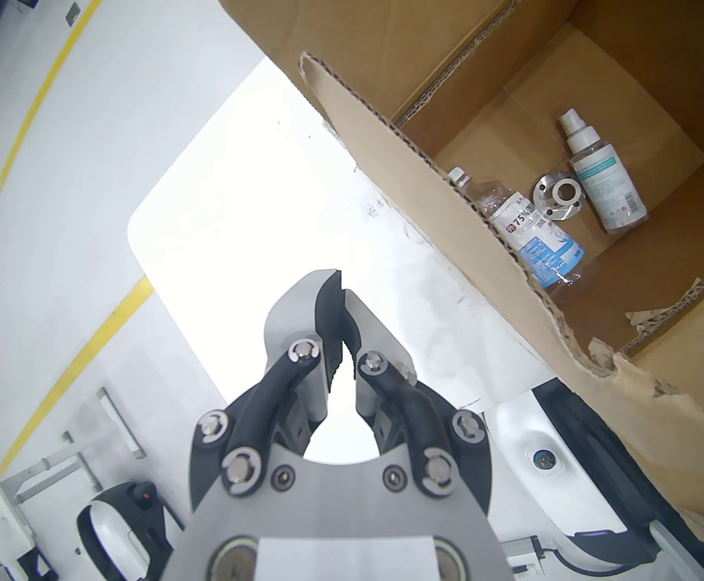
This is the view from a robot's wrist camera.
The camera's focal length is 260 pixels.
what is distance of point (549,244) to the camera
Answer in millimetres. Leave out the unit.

251

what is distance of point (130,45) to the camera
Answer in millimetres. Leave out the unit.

1171

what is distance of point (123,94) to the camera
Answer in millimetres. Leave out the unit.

1213

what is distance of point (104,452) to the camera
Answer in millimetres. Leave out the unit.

1578

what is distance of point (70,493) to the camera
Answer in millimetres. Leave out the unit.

1640

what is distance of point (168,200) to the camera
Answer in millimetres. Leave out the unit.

452

